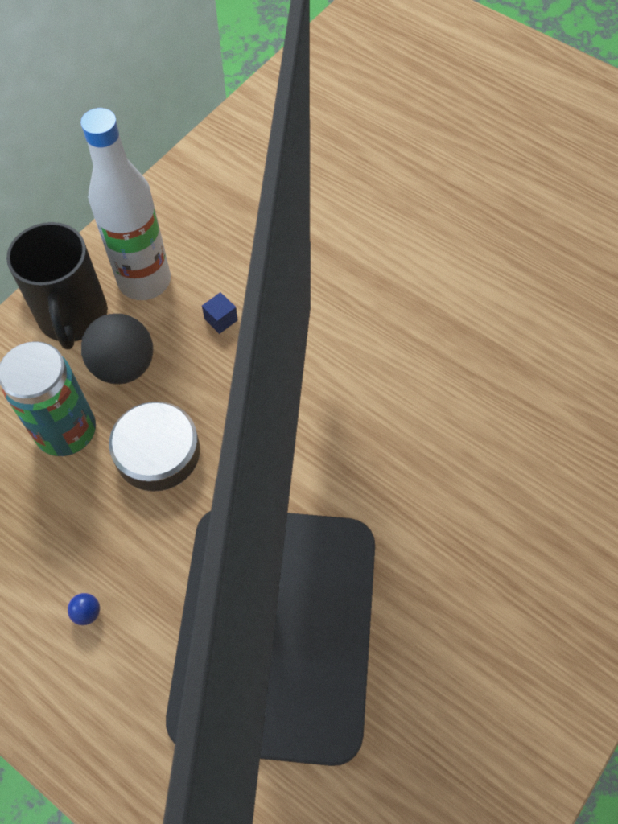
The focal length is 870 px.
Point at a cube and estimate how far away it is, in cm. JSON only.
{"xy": [220, 312], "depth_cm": 91.1}
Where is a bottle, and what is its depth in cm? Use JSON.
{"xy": [124, 212], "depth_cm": 82.5}
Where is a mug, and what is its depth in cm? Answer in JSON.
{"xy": [61, 296], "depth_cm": 85.5}
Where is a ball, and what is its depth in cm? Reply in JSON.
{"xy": [84, 609], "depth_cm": 76.5}
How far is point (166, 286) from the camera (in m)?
0.957
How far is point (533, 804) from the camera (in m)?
0.717
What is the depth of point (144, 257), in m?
0.889
